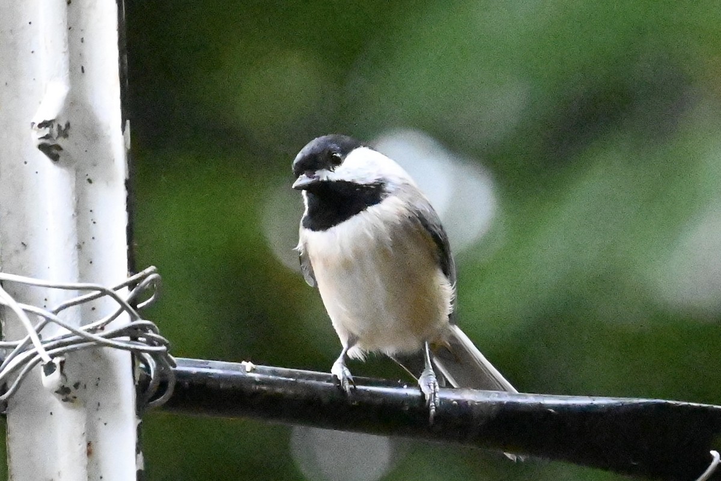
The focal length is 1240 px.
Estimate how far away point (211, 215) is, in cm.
42.0
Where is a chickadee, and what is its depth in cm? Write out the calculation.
Position in the image: (383, 267)
Opposite edges: (314, 139), (453, 386)
Size in pixels = √((453 - 314)² + (386 - 139)²) = 283 px
Real size ≈ 9.3 cm
Depth = focal length × real size / size in pixels = 1240 × 9.3 / 283 = 40.7 cm
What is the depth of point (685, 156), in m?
0.413
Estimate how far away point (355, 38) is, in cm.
43.9
